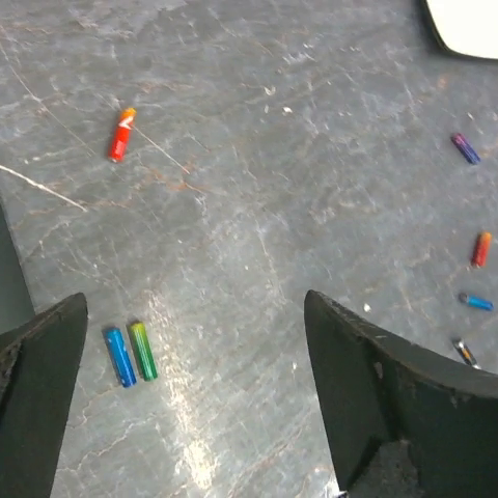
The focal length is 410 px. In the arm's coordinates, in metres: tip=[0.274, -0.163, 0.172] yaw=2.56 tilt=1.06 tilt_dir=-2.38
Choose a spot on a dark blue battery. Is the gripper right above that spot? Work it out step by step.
Dark blue battery: at (113, 334)
Where the gripper would land: (114, 307)
Offset right in the picture ≈ -0.001 m
Offset up in the picture ≈ -0.019 m
Picture right, in the arm's axes = (cos(yaw), sin(yaw)) = (cos(2.56), sin(2.56)) = (-0.836, 0.549)
Picture up, in the arm's axes = (-sin(yaw), cos(yaw)) = (-0.549, -0.836)
Move = offset right * picture right + offset up * picture up = -0.001 * (-0.836, 0.549) + (-0.019) * (-0.549, -0.836) = (0.011, 0.015) m
Target = tip + move = (0.274, -0.163) + (0.011, 0.015) = (0.285, -0.148) m
Length of the move = sqrt(0.011^2 + 0.015^2) = 0.019 m
Lined up (within 0.02 m)? 0.019 < 0.02, so yes
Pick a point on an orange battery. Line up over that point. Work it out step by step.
Orange battery: at (122, 135)
Where the gripper would land: (114, 307)
Offset right in the picture ≈ 0.000 m
Offset up in the picture ≈ 0.129 m
Picture right, in the arm's axes = (cos(yaw), sin(yaw)) = (cos(2.56), sin(2.56)) = (-0.836, 0.549)
Picture up, in the arm's axes = (-sin(yaw), cos(yaw)) = (-0.549, -0.836)
Move = offset right * picture right + offset up * picture up = 0.000 * (-0.836, 0.549) + 0.129 * (-0.549, -0.836) = (-0.071, -0.108) m
Target = tip + move = (0.274, -0.163) + (-0.071, -0.108) = (0.203, -0.271) m
Length of the move = sqrt((-0.071)^2 + (-0.108)^2) = 0.129 m
Already lined up (within 0.02 m)? 0.129 >= 0.02, so no
